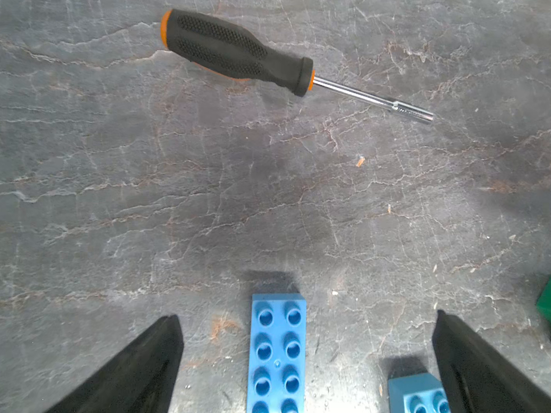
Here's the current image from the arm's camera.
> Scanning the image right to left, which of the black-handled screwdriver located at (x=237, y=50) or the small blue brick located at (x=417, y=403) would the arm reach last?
the black-handled screwdriver
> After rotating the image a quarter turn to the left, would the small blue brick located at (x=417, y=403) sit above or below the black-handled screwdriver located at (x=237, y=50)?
above
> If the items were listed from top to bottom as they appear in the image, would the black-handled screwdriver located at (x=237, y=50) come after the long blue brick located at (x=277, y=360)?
no
